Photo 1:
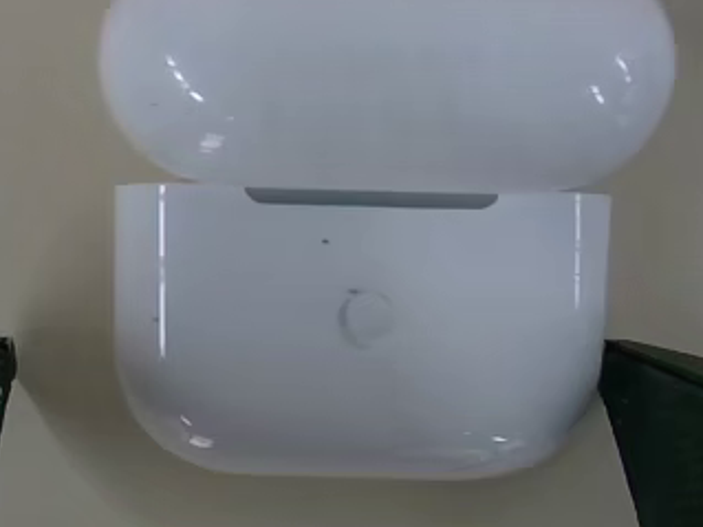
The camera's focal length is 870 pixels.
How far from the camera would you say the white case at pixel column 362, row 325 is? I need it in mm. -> 85 mm
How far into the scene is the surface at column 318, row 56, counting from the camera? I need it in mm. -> 72 mm
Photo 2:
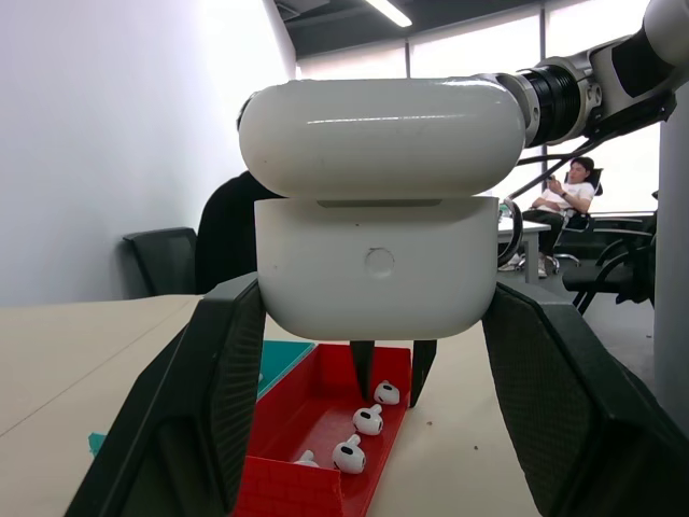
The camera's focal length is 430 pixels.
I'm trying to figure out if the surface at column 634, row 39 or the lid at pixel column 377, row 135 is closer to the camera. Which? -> the lid at pixel column 377, row 135
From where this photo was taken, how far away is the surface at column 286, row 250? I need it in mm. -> 86 mm
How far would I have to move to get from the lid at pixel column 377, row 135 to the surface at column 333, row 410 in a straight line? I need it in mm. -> 288 mm
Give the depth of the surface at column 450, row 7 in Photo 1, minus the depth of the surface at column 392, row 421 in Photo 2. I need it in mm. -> -235 mm
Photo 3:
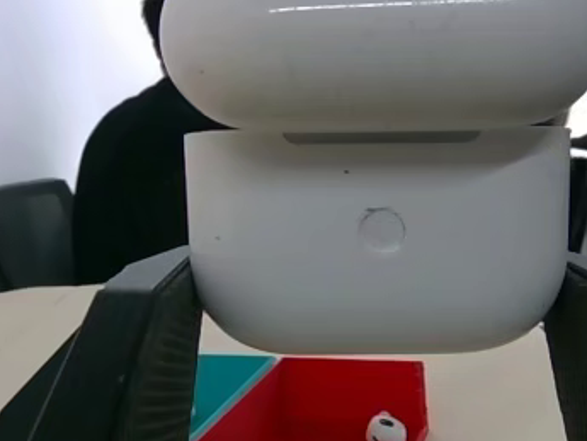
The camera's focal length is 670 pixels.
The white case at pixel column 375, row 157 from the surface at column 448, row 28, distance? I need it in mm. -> 19 mm
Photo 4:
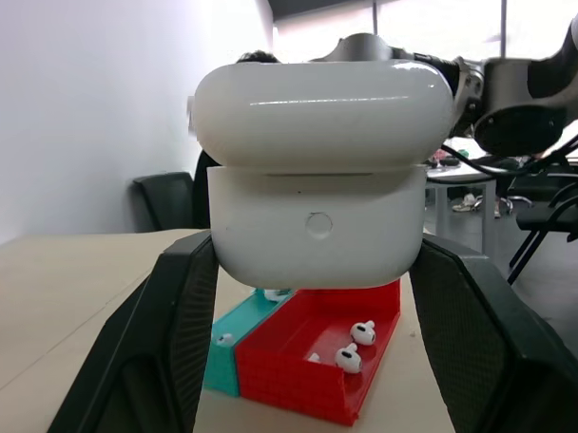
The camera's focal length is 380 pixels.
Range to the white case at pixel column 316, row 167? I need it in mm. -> 77 mm
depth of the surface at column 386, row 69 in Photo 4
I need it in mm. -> 73 mm
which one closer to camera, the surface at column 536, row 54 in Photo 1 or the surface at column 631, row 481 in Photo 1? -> the surface at column 536, row 54 in Photo 1
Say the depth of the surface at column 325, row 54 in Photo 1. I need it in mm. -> 72 mm
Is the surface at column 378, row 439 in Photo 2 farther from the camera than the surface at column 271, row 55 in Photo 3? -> yes
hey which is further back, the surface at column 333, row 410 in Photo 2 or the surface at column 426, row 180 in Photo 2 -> the surface at column 333, row 410 in Photo 2
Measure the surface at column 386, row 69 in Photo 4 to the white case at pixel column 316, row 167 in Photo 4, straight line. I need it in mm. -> 23 mm
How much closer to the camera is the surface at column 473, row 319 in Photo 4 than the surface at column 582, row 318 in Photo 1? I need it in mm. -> 24 mm
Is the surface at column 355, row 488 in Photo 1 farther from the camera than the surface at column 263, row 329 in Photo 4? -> no
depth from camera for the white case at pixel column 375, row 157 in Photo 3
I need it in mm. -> 83 mm
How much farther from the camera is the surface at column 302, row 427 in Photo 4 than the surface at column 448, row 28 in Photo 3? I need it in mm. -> 160 mm
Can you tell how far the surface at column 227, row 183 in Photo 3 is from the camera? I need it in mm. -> 88 mm
